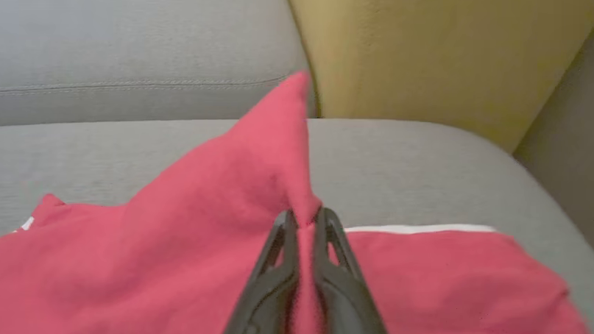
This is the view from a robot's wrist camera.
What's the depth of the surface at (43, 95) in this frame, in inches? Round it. 17 inches
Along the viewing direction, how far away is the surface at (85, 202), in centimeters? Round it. 25 centimeters
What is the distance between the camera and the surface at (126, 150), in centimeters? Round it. 30 centimeters
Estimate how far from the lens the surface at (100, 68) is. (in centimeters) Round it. 45 centimeters
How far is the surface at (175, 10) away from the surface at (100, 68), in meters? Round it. 0.17 meters
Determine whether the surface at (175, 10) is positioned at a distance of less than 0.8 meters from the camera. yes
